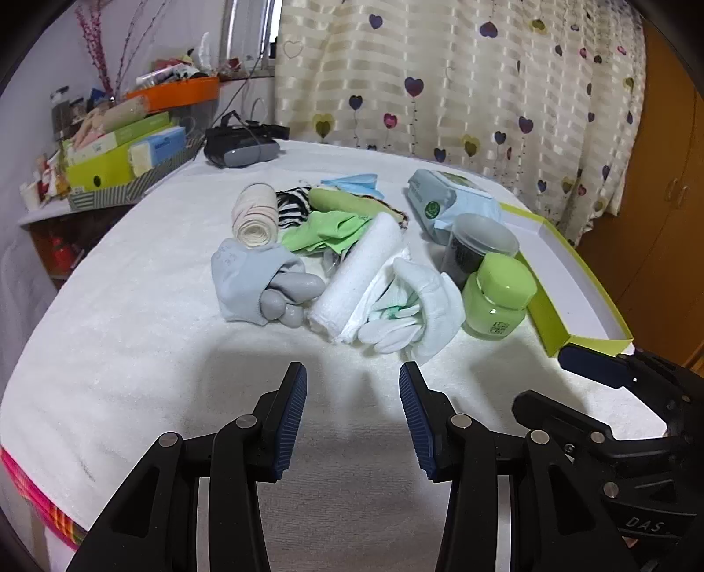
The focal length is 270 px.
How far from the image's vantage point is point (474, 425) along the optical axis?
0.240 ft

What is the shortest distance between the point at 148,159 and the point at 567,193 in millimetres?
1340

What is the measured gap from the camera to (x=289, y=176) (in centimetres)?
40.6

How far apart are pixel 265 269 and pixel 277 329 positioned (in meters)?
0.047

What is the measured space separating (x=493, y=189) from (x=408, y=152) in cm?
33.9

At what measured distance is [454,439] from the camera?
0.232 feet

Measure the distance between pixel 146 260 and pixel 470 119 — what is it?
89.6 cm

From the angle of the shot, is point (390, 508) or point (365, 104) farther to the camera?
point (365, 104)

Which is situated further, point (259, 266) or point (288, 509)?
point (259, 266)

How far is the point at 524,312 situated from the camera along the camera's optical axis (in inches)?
7.43

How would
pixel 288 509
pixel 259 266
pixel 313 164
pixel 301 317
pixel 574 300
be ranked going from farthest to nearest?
pixel 313 164, pixel 574 300, pixel 301 317, pixel 259 266, pixel 288 509

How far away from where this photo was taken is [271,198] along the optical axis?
0.852 feet

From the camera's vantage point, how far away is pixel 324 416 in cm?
15.1

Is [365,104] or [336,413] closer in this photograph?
[336,413]

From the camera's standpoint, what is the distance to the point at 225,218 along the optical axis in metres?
0.293

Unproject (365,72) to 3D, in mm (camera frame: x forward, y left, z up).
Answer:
(546, -39, 612)

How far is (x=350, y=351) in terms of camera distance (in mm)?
187

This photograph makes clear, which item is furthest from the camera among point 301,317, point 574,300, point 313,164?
point 313,164

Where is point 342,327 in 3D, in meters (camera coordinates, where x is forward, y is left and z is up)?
(0.177, 0.006, -0.019)

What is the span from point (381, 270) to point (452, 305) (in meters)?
0.057

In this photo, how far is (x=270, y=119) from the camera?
2.138ft

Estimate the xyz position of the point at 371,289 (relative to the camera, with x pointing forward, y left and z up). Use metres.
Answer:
(0.192, -0.014, 0.006)
